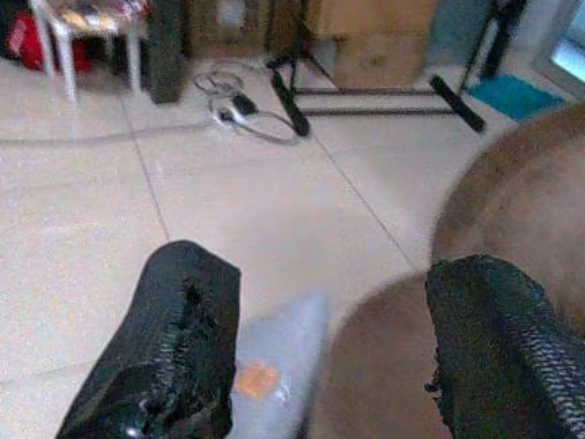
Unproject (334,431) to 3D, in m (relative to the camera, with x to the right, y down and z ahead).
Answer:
(0.045, 0.227, 0.587)

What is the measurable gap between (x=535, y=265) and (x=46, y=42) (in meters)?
1.59

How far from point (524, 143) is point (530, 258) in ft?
0.46

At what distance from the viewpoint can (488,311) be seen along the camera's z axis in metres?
0.08

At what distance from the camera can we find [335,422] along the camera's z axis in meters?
0.59

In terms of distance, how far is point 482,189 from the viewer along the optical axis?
0.67 meters

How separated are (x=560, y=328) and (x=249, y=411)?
58.1 centimetres

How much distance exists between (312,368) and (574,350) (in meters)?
0.63

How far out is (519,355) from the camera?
68 mm

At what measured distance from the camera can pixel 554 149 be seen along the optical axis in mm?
645

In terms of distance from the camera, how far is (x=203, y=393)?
0.219 ft

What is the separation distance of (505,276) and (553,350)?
20 mm

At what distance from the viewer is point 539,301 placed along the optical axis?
78 millimetres

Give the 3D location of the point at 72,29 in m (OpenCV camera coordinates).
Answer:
(-0.605, -0.523, 1.513)

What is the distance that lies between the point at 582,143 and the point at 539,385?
0.66 meters

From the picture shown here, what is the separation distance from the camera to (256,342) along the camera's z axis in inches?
27.65

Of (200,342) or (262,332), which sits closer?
(200,342)

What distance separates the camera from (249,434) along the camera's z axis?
0.59 metres

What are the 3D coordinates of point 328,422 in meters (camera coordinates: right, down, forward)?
(0.040, 0.222, 0.600)
